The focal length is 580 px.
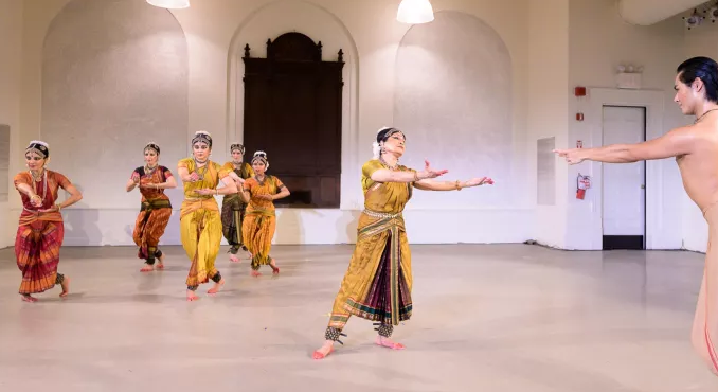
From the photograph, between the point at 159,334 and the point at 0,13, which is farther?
the point at 0,13

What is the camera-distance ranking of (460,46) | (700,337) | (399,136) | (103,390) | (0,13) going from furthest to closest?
(460,46) > (0,13) > (399,136) > (103,390) > (700,337)

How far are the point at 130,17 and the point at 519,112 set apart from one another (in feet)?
21.9

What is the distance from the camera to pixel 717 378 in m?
3.02

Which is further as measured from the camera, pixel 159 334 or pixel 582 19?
pixel 582 19

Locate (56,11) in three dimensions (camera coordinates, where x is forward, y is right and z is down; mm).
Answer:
(9198, -4654, -2848)

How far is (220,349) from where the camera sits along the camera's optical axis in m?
3.55

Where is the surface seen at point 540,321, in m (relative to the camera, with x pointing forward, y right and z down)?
(4.34, 1.38, 0.95)

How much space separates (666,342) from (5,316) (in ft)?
15.5

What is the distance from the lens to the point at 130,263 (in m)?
7.30

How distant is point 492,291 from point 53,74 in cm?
759

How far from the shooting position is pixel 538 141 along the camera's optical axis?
9.92 m

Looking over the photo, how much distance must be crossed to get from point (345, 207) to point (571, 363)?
262 inches

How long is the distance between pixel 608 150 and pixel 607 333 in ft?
6.87

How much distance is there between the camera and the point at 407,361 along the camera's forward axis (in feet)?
10.9

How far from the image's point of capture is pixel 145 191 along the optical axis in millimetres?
6780

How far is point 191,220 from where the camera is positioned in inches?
200

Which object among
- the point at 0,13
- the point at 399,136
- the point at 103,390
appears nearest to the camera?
the point at 103,390

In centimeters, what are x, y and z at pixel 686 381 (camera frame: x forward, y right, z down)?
(298, 173, 98)

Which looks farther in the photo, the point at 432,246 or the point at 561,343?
the point at 432,246

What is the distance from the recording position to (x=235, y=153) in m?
7.76

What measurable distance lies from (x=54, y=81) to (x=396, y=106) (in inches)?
213

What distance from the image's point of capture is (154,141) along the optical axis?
9.44m
